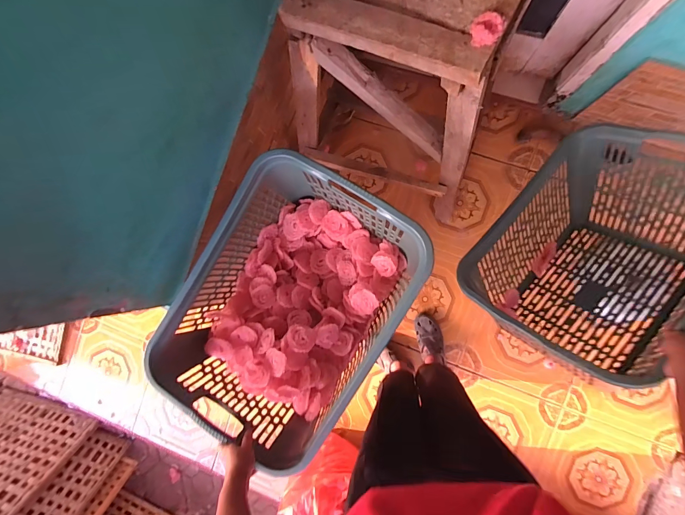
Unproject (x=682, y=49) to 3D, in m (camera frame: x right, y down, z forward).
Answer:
(0.844, -0.516, 0.819)

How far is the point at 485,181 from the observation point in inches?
50.27

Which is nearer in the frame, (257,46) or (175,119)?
(175,119)

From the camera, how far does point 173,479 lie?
60.59 inches

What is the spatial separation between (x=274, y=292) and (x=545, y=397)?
1086 millimetres

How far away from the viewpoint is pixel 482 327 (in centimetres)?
126.3

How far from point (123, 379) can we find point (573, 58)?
2.116 metres

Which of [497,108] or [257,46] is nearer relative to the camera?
[257,46]

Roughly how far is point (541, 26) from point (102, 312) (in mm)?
1386

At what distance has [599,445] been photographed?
1.202m

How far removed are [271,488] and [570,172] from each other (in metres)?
1.624

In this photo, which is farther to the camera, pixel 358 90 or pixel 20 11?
pixel 358 90

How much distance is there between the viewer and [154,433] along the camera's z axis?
1460 mm

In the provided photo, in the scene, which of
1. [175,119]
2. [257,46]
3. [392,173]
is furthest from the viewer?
[392,173]

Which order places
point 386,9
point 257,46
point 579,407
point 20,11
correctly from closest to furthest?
point 20,11 → point 386,9 → point 257,46 → point 579,407

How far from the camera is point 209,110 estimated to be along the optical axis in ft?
2.241

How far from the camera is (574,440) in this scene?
3.998 feet

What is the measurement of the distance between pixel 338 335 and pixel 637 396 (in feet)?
3.777

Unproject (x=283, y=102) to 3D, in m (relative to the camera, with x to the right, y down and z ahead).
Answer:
(-0.169, -0.446, 0.954)

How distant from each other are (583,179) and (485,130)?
433 mm

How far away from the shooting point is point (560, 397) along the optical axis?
4.007ft

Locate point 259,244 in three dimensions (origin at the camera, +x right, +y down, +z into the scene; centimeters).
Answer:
(-21.2, -3.3, 84.8)

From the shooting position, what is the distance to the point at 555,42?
1046 millimetres
